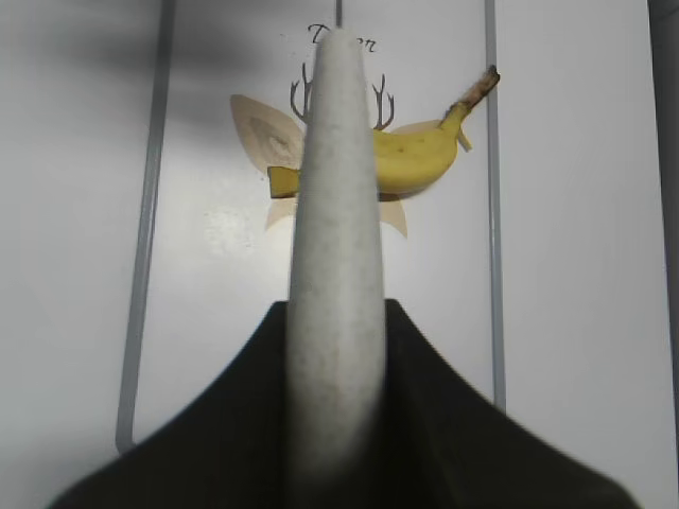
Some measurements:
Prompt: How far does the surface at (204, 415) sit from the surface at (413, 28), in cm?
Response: 34 centimetres

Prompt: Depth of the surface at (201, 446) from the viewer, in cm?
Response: 7 centimetres

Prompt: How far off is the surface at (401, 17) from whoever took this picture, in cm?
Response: 36 centimetres

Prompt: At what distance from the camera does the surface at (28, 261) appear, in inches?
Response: 11 inches

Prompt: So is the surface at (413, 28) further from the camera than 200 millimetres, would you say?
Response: Yep

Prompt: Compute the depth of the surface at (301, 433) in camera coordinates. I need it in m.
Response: 0.09 metres

